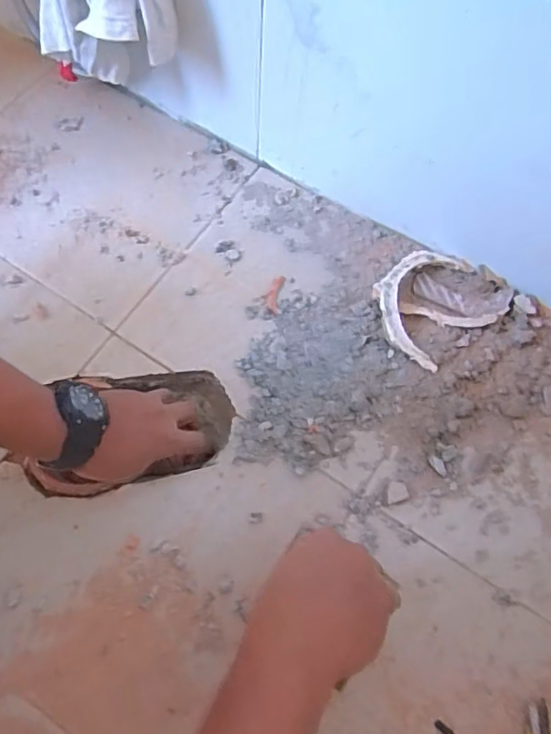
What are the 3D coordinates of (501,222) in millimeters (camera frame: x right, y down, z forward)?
(226, -145, 562)

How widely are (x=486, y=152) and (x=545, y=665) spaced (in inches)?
18.16

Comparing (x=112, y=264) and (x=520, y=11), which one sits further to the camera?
(x=112, y=264)

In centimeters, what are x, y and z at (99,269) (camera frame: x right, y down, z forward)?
(-19.5, -10.8, 61.6)

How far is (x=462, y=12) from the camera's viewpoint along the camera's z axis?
0.422 metres

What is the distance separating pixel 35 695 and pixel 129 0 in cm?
61.8

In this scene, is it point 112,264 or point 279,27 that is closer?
point 279,27

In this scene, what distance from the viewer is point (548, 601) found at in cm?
51.2

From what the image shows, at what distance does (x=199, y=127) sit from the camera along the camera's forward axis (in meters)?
0.688

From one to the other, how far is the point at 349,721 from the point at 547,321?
44.0cm

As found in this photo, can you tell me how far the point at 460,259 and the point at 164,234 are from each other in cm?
33.2

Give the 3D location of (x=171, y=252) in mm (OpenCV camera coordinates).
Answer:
(-117, -129, 627)

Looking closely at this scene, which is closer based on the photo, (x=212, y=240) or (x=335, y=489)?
(x=335, y=489)

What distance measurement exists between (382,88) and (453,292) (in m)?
0.226

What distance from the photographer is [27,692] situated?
17.93 inches

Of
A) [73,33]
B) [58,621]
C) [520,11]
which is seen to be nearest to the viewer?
[520,11]

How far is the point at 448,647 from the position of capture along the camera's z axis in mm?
488

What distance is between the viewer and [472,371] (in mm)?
582

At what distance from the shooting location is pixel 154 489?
20.79 inches

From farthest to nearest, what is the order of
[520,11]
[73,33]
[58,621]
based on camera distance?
[73,33] > [58,621] > [520,11]

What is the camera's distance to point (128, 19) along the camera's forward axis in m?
0.521

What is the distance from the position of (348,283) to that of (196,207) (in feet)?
0.654

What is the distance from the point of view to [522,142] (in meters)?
0.482
